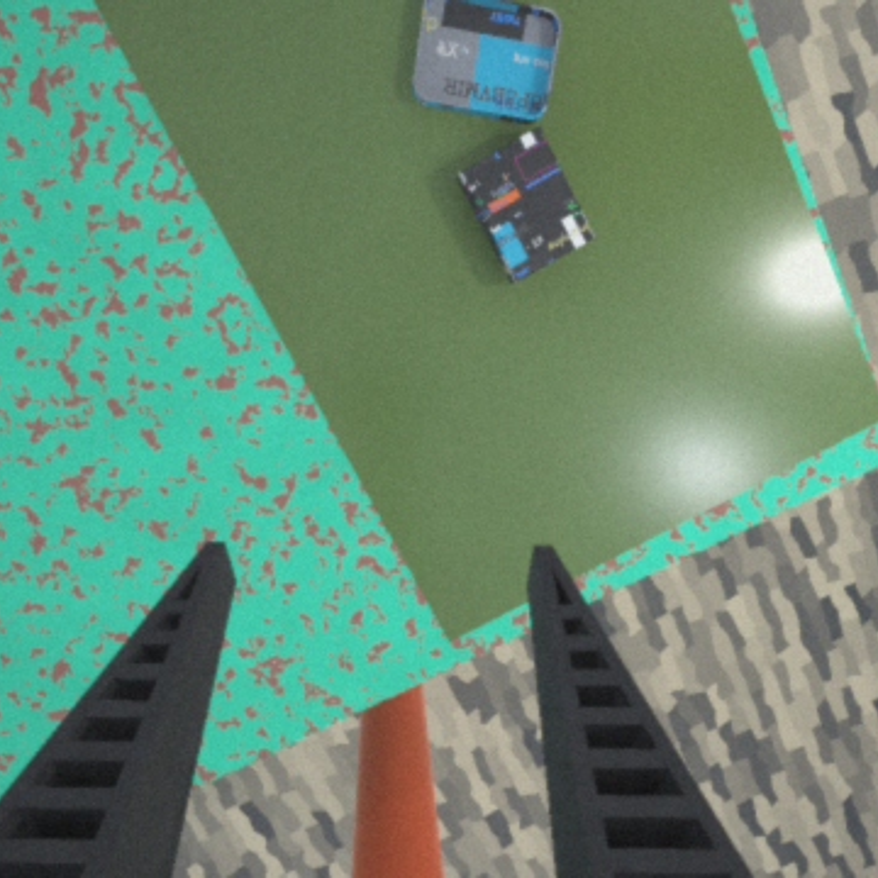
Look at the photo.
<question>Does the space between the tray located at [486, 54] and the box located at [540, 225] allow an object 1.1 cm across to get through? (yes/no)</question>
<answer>No</answer>
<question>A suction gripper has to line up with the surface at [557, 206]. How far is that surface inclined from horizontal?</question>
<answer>Approx. 0°</answer>
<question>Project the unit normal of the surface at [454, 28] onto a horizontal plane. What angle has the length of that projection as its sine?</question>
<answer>Approx. 0°</answer>
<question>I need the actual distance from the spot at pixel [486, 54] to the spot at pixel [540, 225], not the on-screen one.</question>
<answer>Approx. 11.5 cm</answer>
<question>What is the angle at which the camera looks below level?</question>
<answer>Approx. 79°</answer>
